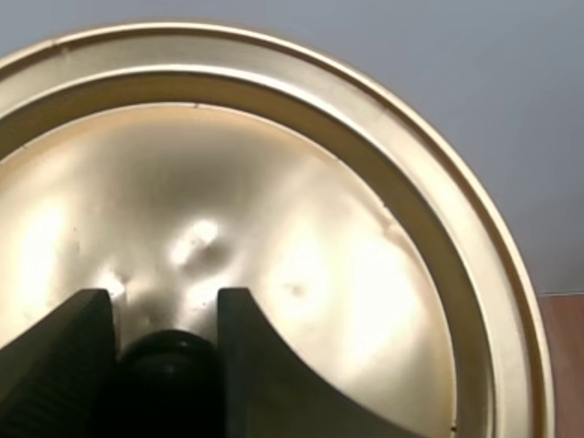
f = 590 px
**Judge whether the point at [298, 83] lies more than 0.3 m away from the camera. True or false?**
false

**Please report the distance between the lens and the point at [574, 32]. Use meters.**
0.307 m

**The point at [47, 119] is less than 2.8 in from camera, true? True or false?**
false

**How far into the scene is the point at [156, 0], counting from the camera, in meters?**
0.276 m

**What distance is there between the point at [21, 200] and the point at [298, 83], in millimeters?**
75 mm

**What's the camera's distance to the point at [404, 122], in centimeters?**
14.2 cm

